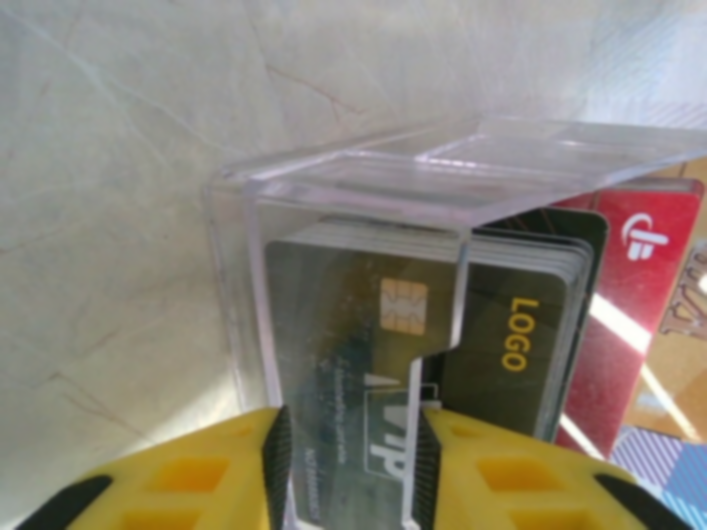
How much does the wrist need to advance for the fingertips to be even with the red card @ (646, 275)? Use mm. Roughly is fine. 16 mm
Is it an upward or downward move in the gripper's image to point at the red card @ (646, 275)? up
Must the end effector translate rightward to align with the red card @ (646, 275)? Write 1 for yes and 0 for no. 1
